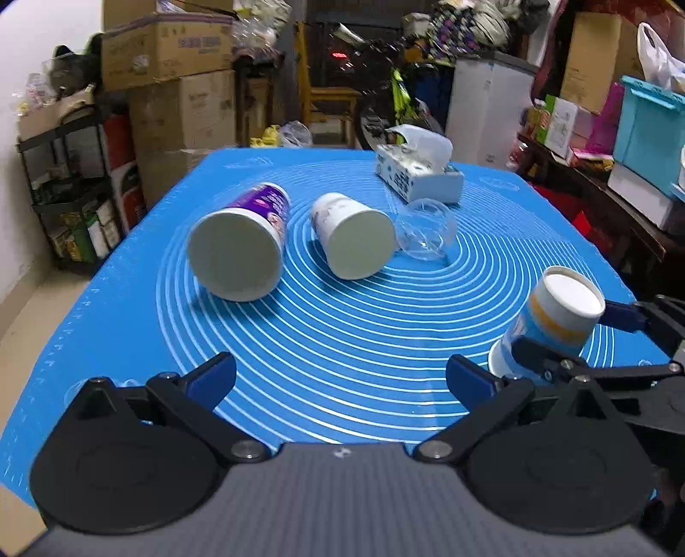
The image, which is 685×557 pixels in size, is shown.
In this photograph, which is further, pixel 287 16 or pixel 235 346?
pixel 287 16

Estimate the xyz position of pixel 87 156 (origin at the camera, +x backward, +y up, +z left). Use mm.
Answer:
(-809, 447, 927)

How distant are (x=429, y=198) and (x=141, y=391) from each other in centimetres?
42.7

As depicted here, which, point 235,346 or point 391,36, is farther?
point 391,36

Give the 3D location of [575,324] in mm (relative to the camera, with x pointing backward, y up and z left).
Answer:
(-158, -28, -144)

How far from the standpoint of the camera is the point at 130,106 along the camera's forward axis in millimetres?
803

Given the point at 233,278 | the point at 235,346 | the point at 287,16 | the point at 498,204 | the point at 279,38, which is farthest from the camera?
the point at 279,38

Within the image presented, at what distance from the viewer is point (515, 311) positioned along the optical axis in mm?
278

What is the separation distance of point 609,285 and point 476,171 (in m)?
0.378

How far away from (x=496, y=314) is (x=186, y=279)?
0.296 m

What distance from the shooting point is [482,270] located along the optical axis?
0.327 metres

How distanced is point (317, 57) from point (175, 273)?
311.6 cm

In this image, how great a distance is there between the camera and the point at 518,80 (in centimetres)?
114.7

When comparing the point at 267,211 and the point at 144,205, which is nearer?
the point at 267,211

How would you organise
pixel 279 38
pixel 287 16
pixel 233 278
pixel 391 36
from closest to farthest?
pixel 233 278, pixel 287 16, pixel 279 38, pixel 391 36

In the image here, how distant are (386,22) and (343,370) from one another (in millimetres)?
3367

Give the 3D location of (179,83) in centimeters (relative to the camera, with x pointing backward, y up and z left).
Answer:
(-75.9, 61.2, 51.2)

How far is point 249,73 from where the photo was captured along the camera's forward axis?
51.75 inches

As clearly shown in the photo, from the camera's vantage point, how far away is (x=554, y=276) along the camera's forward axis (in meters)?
0.182

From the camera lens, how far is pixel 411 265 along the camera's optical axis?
325mm

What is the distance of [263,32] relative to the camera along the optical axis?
1180 mm

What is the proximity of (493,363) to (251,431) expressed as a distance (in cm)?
18.0

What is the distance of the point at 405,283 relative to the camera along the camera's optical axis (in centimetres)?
30.0
